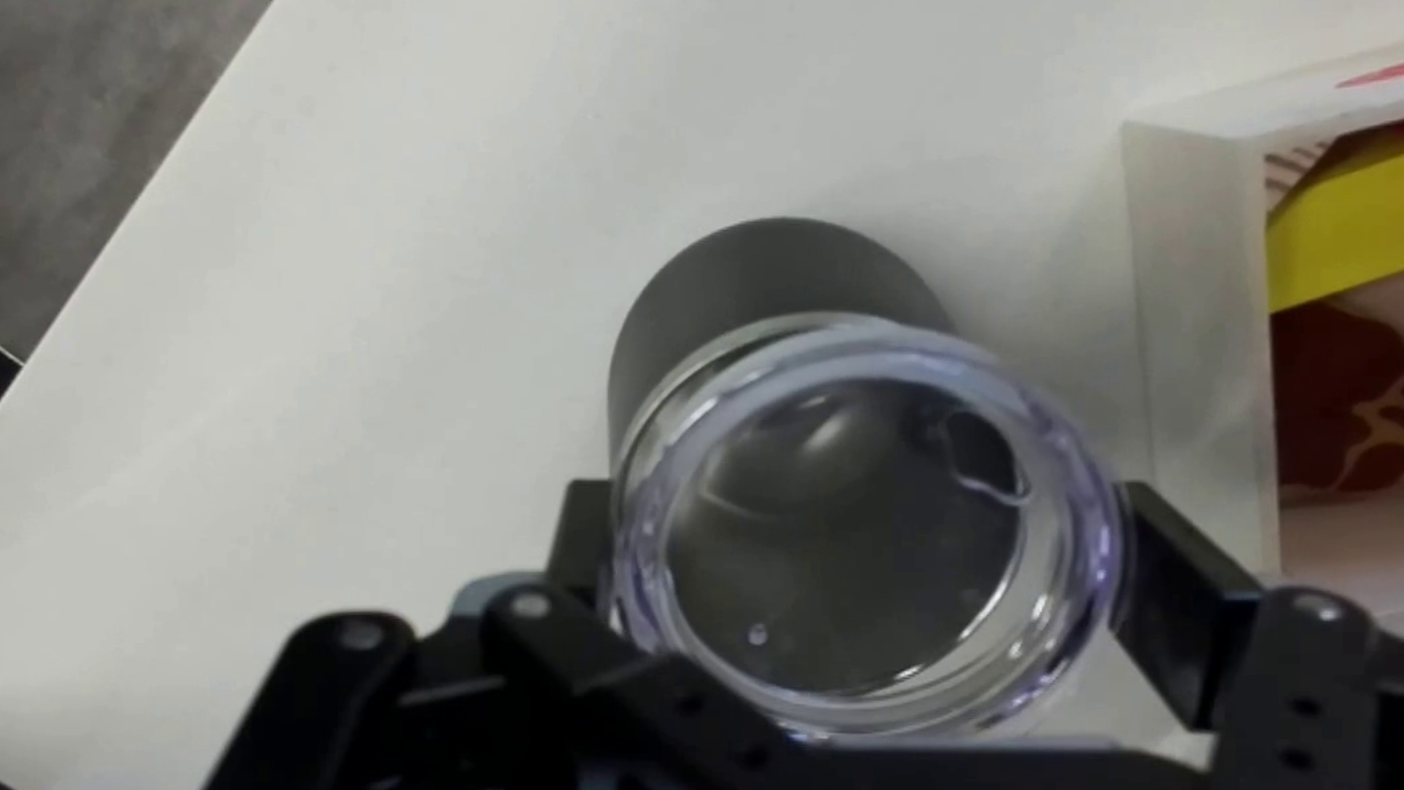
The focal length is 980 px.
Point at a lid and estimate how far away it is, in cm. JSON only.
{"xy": [868, 532], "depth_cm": 16.5}
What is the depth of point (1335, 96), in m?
0.220
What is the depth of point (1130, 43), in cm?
25.7
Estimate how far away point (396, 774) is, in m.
0.111
